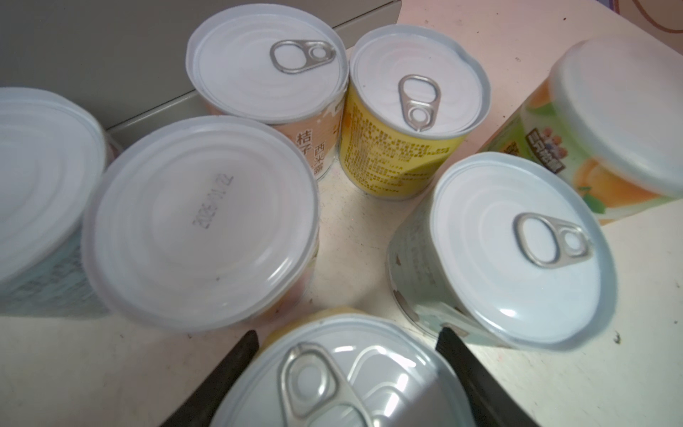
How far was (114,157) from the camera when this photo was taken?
0.298ft

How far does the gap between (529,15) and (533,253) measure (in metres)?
0.333

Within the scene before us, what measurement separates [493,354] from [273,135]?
0.159 m

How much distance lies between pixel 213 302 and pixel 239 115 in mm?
70

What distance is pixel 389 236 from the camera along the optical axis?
0.153 meters

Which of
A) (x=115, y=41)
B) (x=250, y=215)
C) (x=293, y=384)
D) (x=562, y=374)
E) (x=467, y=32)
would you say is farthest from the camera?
(x=467, y=32)

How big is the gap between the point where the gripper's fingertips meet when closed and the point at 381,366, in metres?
0.032

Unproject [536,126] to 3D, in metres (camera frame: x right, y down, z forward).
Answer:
(0.088, -0.036, 0.109)

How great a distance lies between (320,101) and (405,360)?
0.331 feet

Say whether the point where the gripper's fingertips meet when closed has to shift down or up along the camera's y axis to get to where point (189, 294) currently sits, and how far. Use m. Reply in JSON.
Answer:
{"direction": "up", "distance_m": 0.027}

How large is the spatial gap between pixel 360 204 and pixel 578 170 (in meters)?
0.106

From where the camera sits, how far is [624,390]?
13.5cm

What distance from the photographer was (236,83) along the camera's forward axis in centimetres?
10.8

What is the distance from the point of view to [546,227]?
0.321 feet

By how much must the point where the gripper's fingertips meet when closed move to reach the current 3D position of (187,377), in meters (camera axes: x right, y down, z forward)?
(-0.073, 0.024, 0.019)

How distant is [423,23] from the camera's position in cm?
24.9

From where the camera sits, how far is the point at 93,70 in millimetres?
113

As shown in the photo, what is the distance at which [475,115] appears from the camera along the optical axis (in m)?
0.120

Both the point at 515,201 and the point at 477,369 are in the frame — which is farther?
the point at 515,201

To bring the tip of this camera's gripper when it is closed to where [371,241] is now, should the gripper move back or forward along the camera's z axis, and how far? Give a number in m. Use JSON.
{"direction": "forward", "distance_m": 0.056}

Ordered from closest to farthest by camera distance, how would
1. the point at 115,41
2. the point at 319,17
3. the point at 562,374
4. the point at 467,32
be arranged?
the point at 115,41 < the point at 562,374 < the point at 319,17 < the point at 467,32

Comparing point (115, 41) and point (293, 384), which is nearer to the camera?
point (293, 384)

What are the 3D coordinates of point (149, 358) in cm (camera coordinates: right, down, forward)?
(-9.3, 6.7, 11.4)

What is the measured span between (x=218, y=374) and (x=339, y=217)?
0.102 meters

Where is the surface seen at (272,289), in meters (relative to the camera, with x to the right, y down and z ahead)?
(-0.023, 0.024, 0.077)

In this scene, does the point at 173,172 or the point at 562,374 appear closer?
the point at 173,172

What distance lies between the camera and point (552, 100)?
0.336ft
